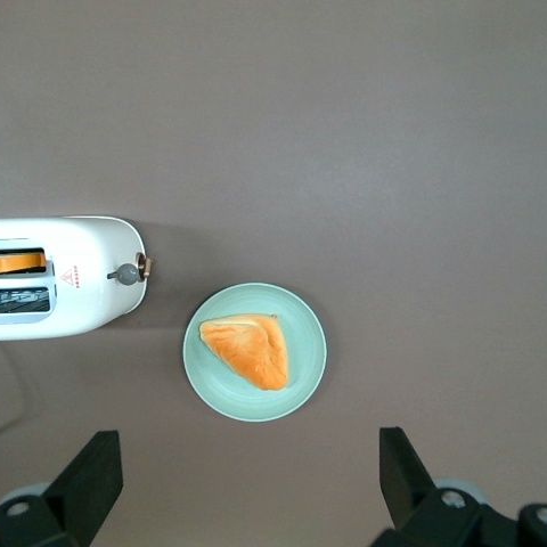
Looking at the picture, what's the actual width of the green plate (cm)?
20.1 cm
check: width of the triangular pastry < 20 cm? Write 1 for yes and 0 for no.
1
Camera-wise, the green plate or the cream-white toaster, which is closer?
the cream-white toaster
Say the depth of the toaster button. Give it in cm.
49.3 cm
